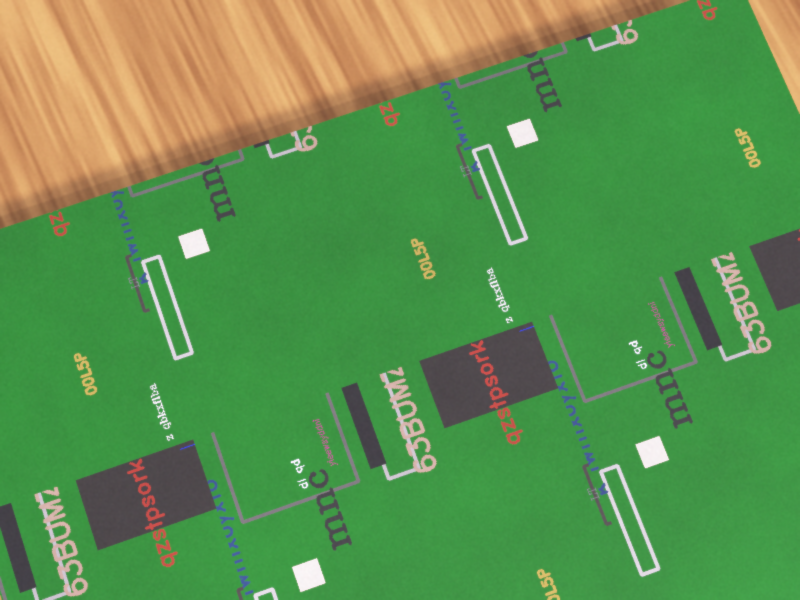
How far away from the viewer does the spot at pixel (431, 261) sit? Give it in inches. Just the number.
18.9
Along the viewing direction, how far away is the spot at pixel (16, 574)? Give it in inches. Just the number.
18.0
What's the straight distance from the spot at pixel (226, 337) over to the spot at pixel (431, 261)? Give it in inches. Just the number.
2.2
In this picture, how far from the camera is the spot at pixel (629, 193)? Give it in inches. Just the number.
19.1
The spot at pixel (127, 7) — depth? Give it in inches. Just the number.
20.3
What distance is the spot at pixel (747, 584) from the camera at? Give it in inches. Just the number.
18.0
What's the z-distance of the spot at pixel (226, 337) from the camera? Give it in inches. Just the number.
18.7
Estimate the distance that separates the spot at pixel (747, 584) and the spot at pixel (629, 193). Give it in inches. Just the number.
4.2
